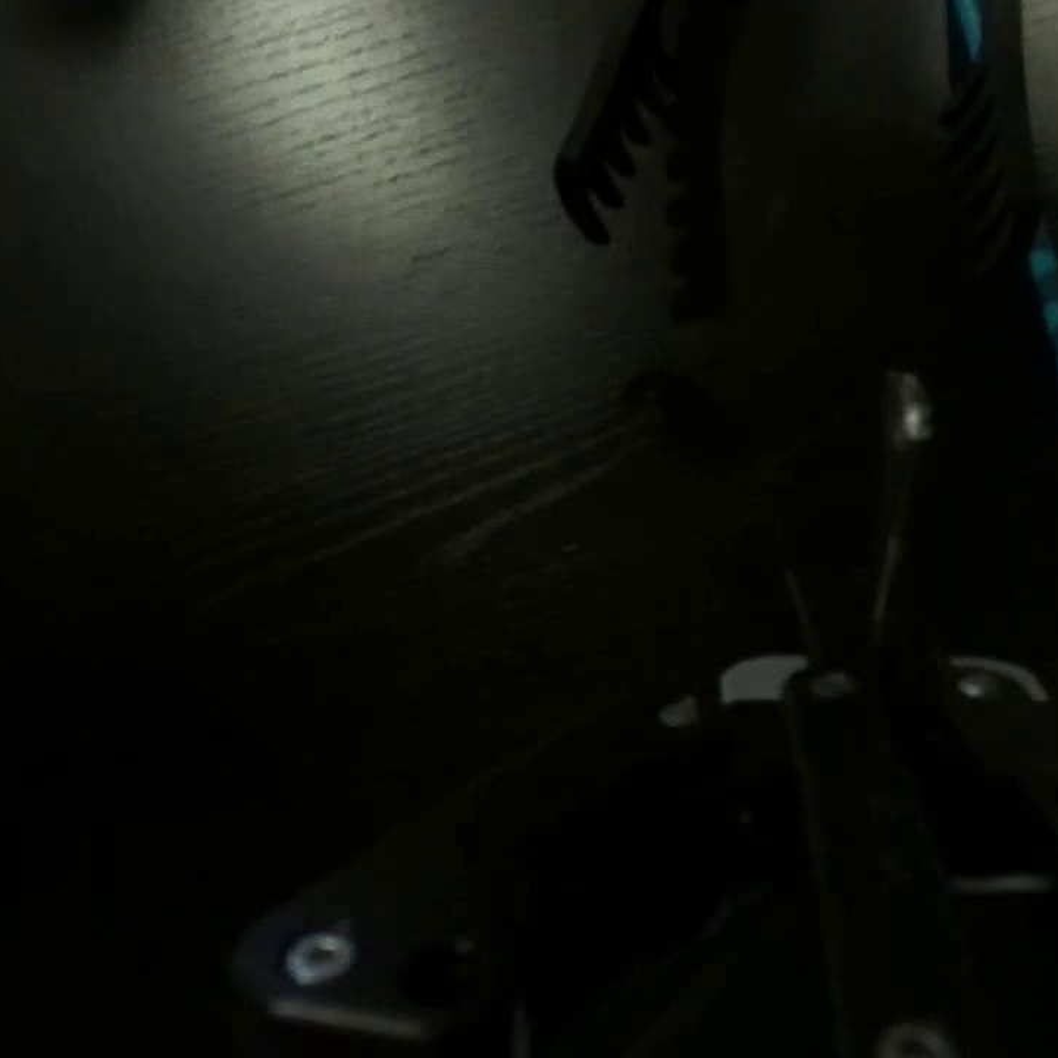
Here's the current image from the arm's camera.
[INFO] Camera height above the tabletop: 321 mm.
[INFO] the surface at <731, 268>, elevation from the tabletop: 0 mm.
